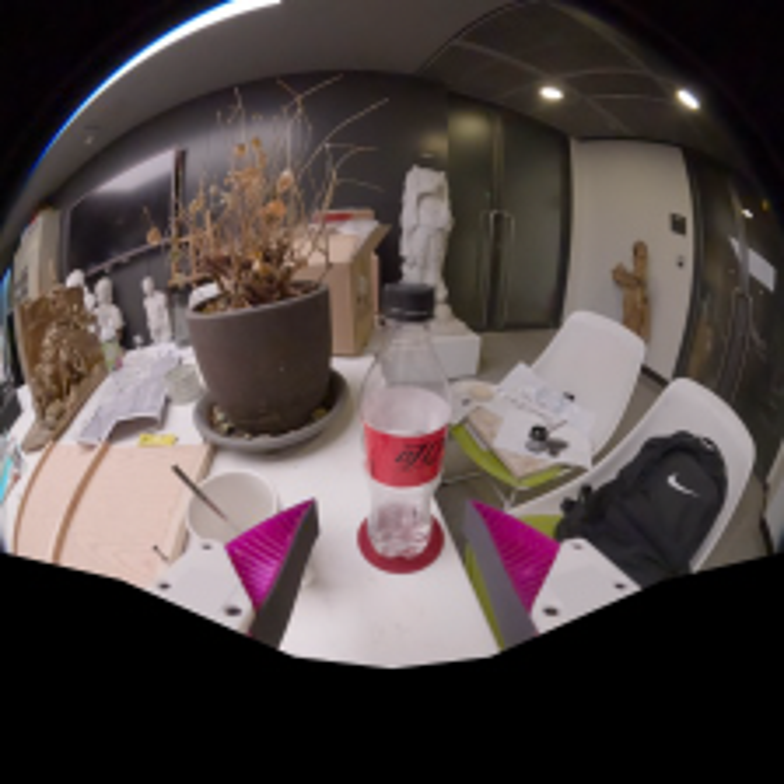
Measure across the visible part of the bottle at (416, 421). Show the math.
Physical size ≈ 5.0 cm
Edge pixels: (365, 421), (446, 421)
Apparent size = 446 − 365 = 81 px
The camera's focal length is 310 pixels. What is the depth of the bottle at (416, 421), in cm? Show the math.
Depth = focal length × physical size / apparent size = 310 × 5.0 / 81 = 19.1 cm
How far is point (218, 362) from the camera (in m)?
0.344
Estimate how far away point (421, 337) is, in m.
0.179
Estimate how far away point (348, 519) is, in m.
0.314
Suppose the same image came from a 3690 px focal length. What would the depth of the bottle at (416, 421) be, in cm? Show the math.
Depth = focal length × physical size / apparent size = 3690 × 5.0 / 81 = 227.8 cm
